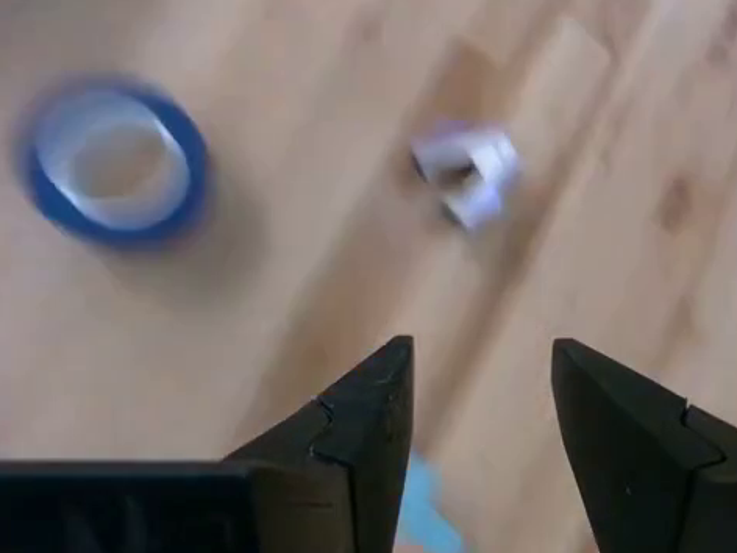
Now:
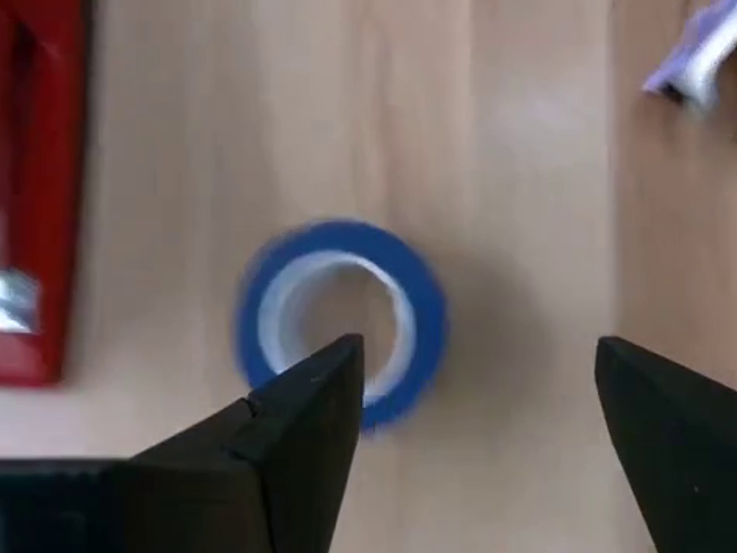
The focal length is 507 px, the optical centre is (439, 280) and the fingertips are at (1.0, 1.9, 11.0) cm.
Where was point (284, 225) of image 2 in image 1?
[109, 71]
